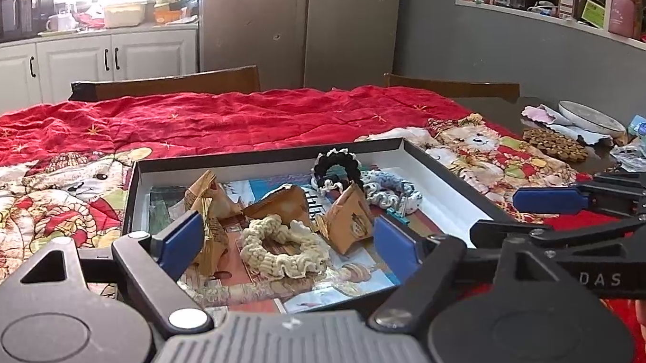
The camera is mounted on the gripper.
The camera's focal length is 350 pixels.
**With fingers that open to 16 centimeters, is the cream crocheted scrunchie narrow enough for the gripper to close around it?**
Yep.

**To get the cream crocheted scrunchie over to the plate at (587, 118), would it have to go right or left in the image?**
right

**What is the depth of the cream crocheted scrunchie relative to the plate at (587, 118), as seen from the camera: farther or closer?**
closer

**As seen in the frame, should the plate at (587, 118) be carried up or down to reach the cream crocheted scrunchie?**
down

